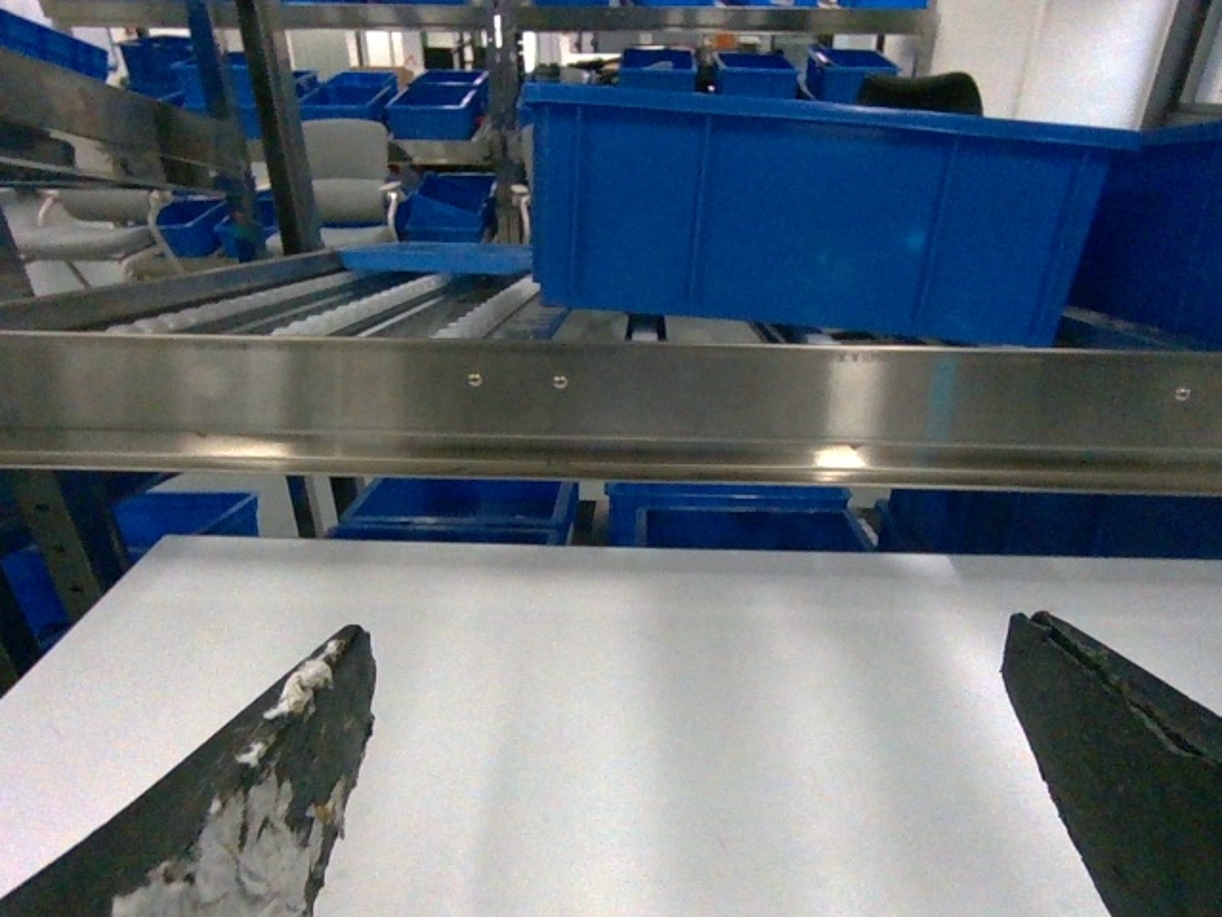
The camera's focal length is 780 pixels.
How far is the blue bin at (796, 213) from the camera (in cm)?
61.5
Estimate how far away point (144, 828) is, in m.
0.066
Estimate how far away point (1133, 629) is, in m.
0.542
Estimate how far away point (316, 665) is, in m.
0.087
